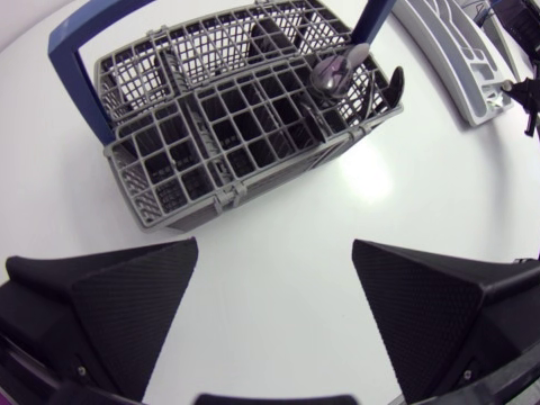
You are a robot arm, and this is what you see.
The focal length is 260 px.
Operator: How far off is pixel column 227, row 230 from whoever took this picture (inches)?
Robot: 10.3 in
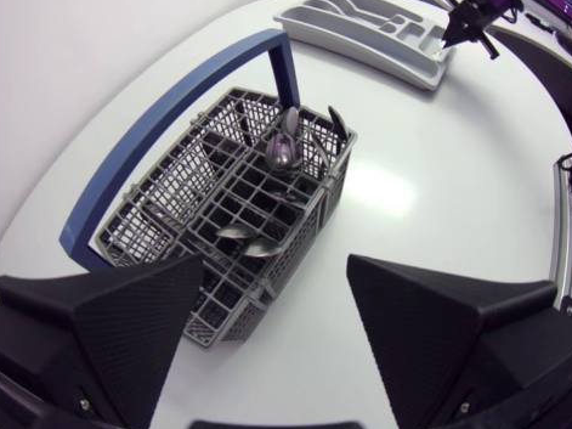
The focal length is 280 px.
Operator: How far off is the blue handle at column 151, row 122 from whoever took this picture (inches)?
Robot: 4.8 in
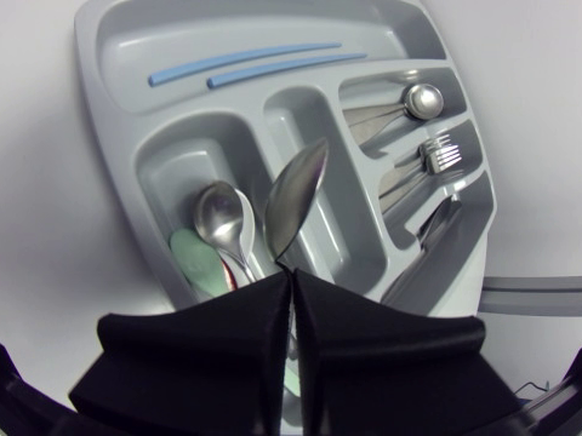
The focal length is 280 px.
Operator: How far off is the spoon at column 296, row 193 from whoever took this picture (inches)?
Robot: 3.7 in
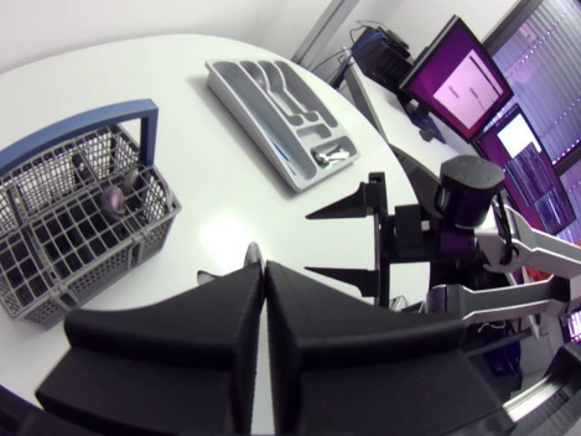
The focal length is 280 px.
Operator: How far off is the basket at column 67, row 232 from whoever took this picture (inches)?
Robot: 8.1 in
